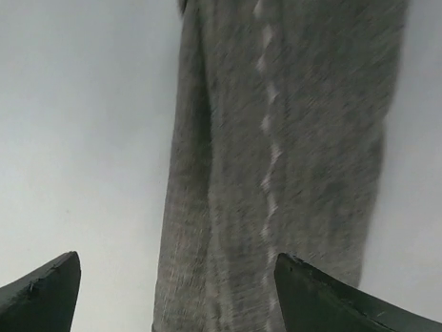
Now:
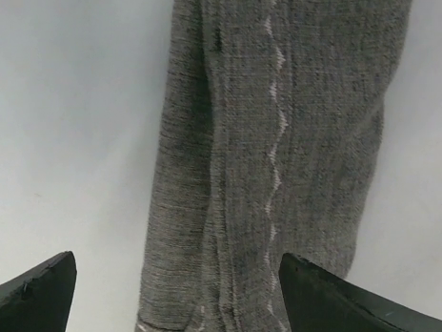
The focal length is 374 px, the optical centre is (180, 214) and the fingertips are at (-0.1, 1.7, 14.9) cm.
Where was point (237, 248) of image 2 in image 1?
[232, 268]
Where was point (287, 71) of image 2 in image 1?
[278, 105]
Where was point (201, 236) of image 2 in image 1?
[206, 255]
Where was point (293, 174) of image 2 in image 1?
[288, 200]
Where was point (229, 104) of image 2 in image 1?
[223, 135]
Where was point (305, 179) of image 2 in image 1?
[301, 206]
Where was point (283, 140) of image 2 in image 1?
[276, 168]
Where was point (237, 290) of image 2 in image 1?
[233, 308]
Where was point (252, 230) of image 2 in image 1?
[249, 252]
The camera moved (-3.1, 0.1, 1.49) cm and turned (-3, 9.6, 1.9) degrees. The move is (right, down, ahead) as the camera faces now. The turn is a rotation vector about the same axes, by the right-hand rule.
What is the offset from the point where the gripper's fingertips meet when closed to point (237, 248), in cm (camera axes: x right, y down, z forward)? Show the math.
Same point in image 1: (232, 268)
Lens distortion: small
Corrected for the turn = (232, 268) rotated by (3, -9.6, -1.9) degrees = (170, 247)
Shift in x = 170 − 237 = -67 px
Pixels from centre = 170 − 180 = -10 px
Depth = (focal length × move right − pixels from centre × move ahead) / shift = (374 × (-3.1) − (-10) × 1.49) / (-67) = (-1159.4 − (-14.9)) / (-67) = -1144.5 / (-67) = 17.1 cm
Right of the camera = (x − centre x) × depth / focal length = (237 − 180) × 17.1 / 374 = 2.6 cm
Down from the camera = (y − centre y) × depth / focal length = (248 − 214) × 17.1 / 374 = 1.6 cm
From the fingertips = (right, down, depth) − fingertips = (2.6, 1.6, 17.1) − (-0.1, 1.7, 14.9) = (2.7, -0.1, 2.2) cm
Between the fingers? no
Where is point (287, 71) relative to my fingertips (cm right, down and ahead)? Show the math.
Same point in image 1: (278, 105)
Lens distortion: small
Corrected for the turn = (278, 105) rotated by (3, -9.6, -1.9) degrees = (210, 85)
Shift in x = 210 − 287 = -77 px
Pixels from centre = 210 − 180 = 30 px
Depth = (focal length × move right − pixels from centre × move ahead) / shift = (374 × (-3.1) − 30 × 1.49) / (-77) = (-1159.4 − 44.7) / (-77) = -1204.1 / (-77) = 15.6 cm
Right of the camera = (x − centre x) × depth / focal length = (287 − 180) × 15.6 / 374 = 4.5 cm
Down from the camera = (y − centre y) × depth / focal length = (71 − 214) × 15.6 / 374 = -6.0 cm
From the fingertips = (right, down, depth) − fingertips = (4.5, -6.0, 15.6) − (-0.1, 1.7, 14.9) = (4.6, -7.7, 0.7) cm
Between the fingers? no
